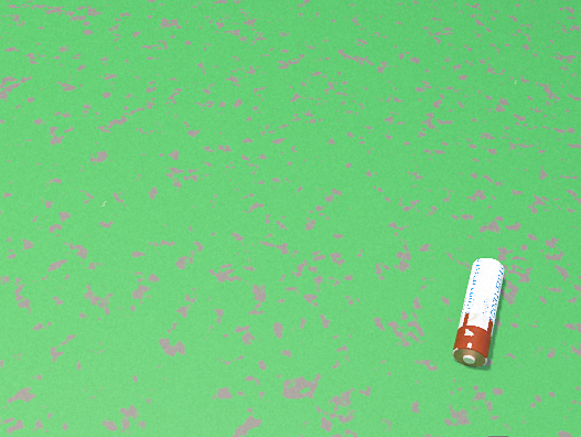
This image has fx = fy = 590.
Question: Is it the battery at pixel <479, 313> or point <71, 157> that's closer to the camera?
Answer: The battery at pixel <479, 313>.

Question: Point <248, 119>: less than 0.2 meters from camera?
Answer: No.

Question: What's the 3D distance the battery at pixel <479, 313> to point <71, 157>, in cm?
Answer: Around 22.3 centimeters.

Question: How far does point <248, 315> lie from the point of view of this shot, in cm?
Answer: Around 26.2 centimeters.

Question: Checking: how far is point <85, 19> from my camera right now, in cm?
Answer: Around 40.9 centimeters.

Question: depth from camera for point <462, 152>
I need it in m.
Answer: Around 0.335 meters.

